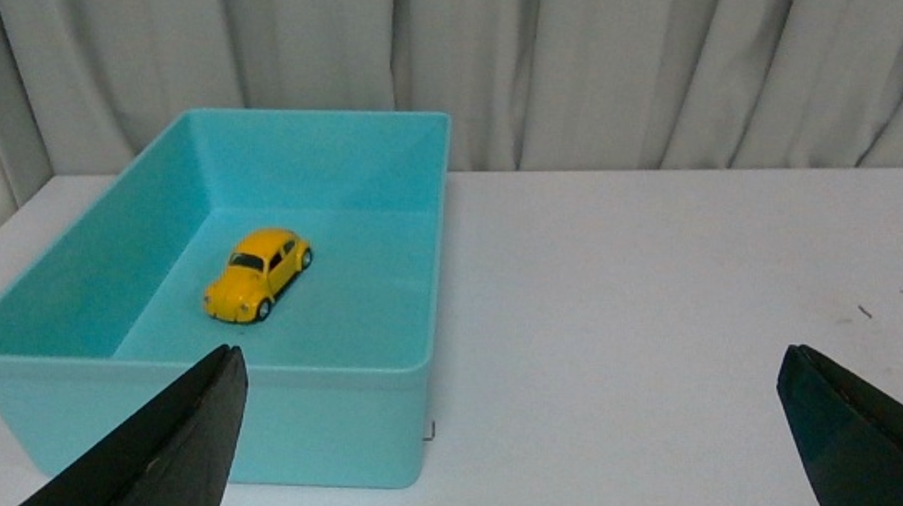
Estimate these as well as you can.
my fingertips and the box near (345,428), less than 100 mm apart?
no
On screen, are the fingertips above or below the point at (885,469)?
above
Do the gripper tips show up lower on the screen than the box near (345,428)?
no
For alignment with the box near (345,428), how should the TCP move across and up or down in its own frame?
left by 57 mm, down by 191 mm
